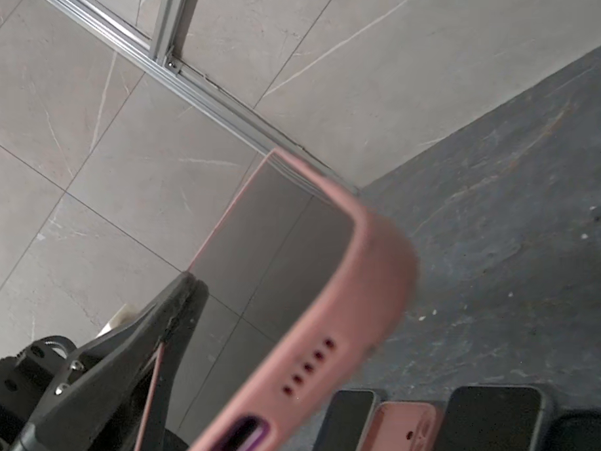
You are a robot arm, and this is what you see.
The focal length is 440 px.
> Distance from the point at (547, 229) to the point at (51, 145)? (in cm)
66.3
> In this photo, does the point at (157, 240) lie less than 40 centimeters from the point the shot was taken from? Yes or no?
no
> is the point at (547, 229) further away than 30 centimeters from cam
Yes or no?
yes
